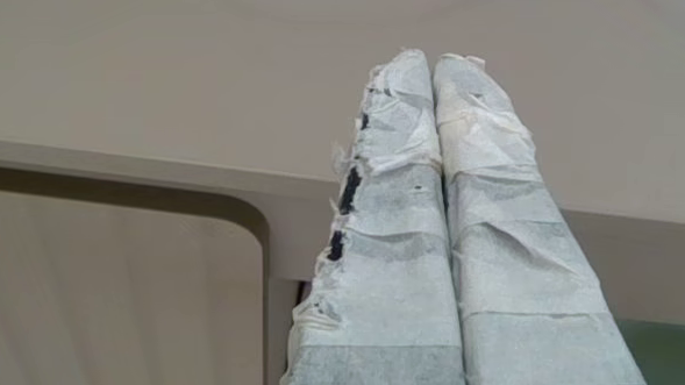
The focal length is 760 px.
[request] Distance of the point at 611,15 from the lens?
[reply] Roughly 45.6 centimeters.
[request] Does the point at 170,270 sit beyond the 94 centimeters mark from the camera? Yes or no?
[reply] no
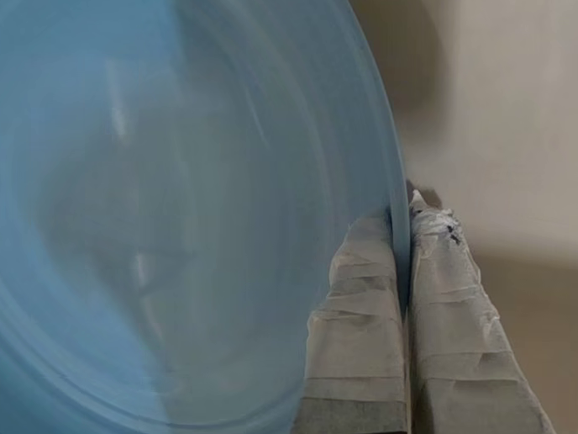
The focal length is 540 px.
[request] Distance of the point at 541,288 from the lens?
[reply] Roughly 16.9 centimeters.
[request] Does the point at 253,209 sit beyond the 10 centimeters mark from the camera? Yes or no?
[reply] yes
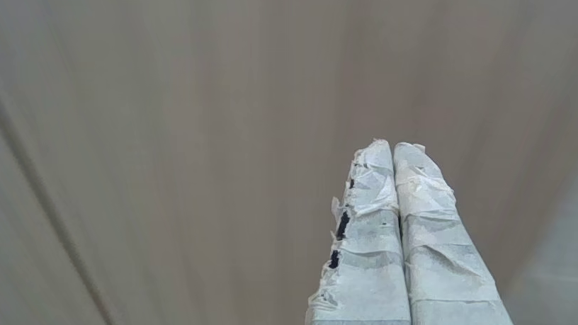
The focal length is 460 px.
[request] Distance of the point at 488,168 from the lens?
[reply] Roughly 30.3 centimeters.
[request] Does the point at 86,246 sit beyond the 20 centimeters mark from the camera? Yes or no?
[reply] yes
